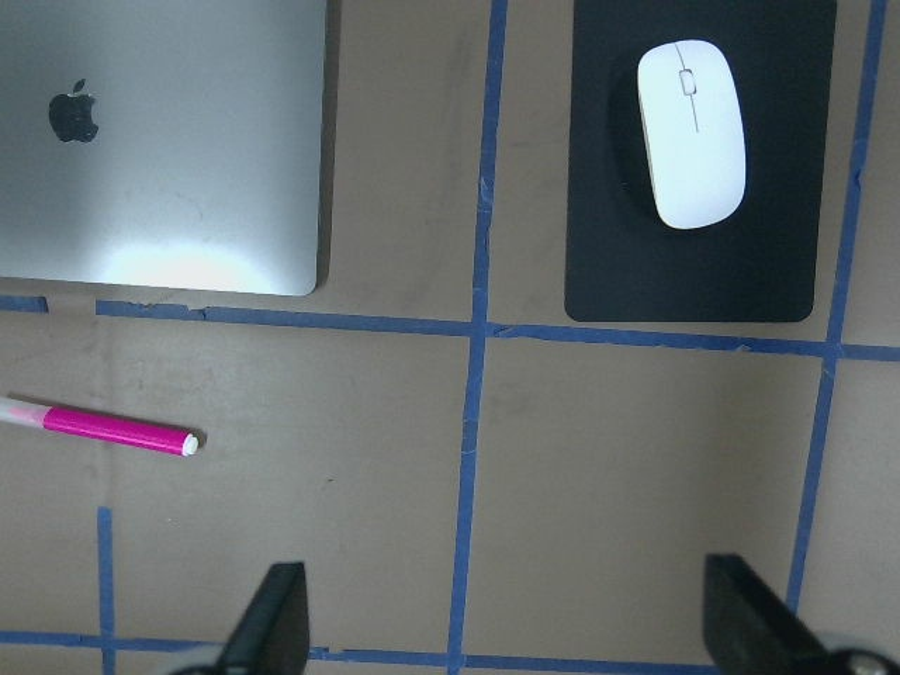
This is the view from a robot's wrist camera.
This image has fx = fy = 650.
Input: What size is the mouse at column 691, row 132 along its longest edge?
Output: 11.3 cm
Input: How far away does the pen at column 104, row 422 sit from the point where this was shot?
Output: 42.9 cm
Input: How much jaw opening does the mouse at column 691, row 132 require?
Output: 5.9 cm
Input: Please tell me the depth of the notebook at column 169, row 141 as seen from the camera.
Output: 40.5 cm
